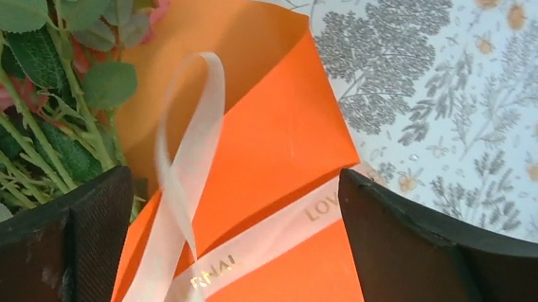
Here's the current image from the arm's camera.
Q: The orange paper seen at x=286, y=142: left or right of the hand?
A: For the orange paper, it's right.
Q: The orange paper — how far ahead of the fingertips along the approach axis?
A: Roughly 73 millimetres.
